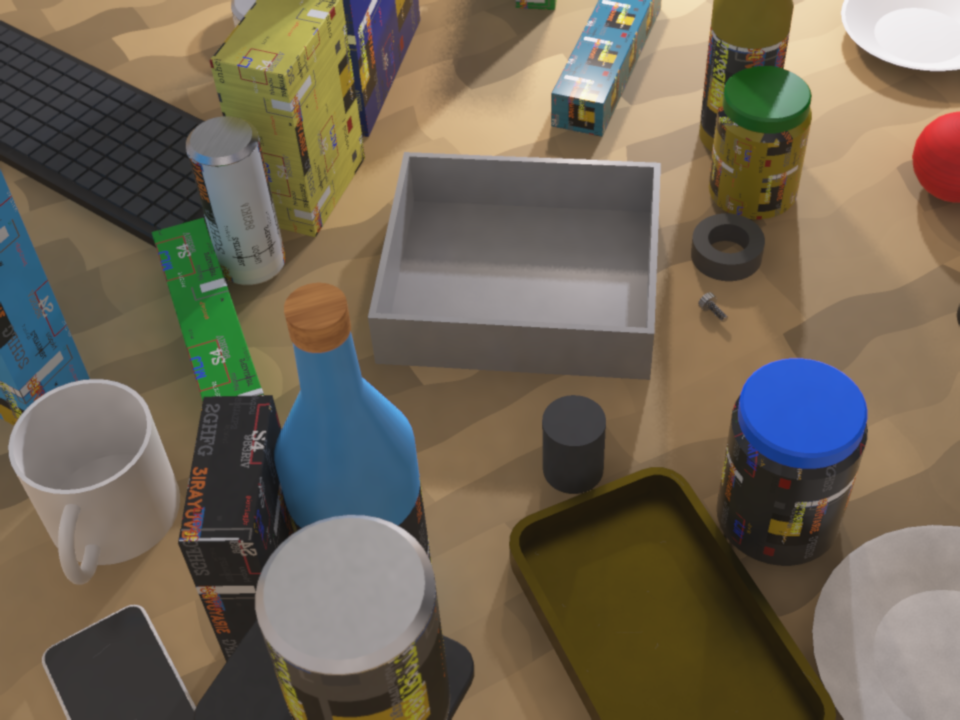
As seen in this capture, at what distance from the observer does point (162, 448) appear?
35.15 inches

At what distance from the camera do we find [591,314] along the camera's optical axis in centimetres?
101.9

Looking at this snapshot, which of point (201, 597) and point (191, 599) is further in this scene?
point (191, 599)

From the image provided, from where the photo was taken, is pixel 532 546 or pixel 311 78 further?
pixel 311 78

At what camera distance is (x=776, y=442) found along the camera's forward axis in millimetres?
788

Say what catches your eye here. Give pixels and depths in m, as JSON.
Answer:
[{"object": "box", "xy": [295, 103], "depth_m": 0.990}, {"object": "can", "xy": [236, 199], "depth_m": 0.983}]

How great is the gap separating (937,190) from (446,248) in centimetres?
39.2

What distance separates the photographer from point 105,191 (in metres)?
1.110

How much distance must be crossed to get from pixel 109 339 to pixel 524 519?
14.45 inches

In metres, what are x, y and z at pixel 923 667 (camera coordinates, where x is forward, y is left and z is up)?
(0.822, -0.273, -0.189)

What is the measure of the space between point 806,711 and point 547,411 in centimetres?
25.0

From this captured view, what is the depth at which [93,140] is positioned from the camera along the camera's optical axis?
3.780ft

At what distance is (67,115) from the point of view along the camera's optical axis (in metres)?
1.179

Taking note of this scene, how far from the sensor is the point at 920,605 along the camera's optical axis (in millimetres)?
849

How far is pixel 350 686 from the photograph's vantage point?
533 mm

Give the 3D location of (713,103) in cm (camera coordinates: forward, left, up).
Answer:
(109.8, -19.2, 21.1)

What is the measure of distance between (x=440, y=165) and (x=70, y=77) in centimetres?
38.0
